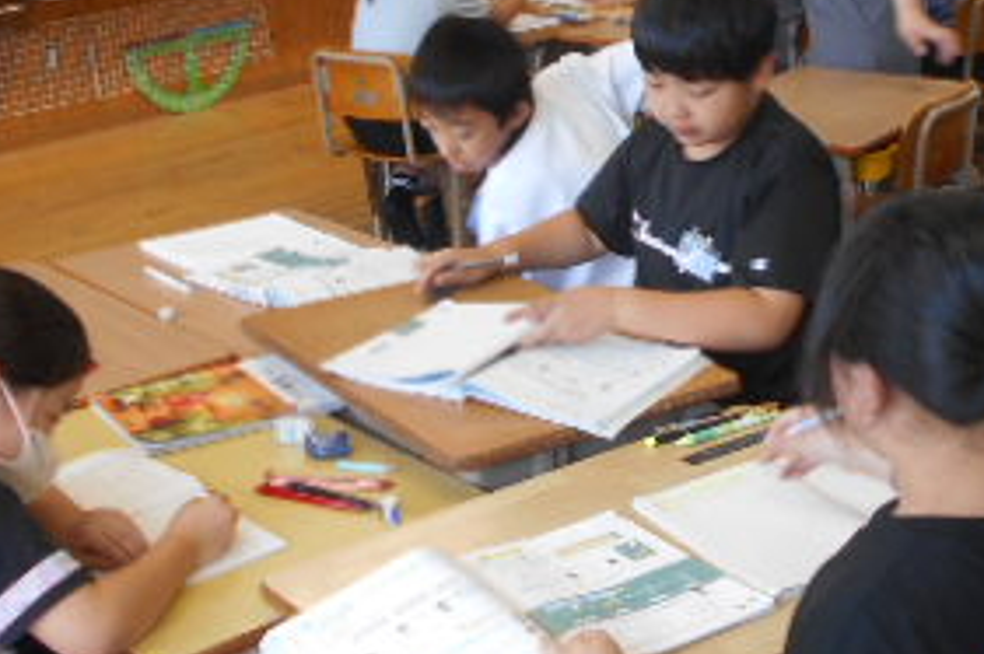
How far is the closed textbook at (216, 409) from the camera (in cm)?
207.1
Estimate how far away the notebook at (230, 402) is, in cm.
207.1
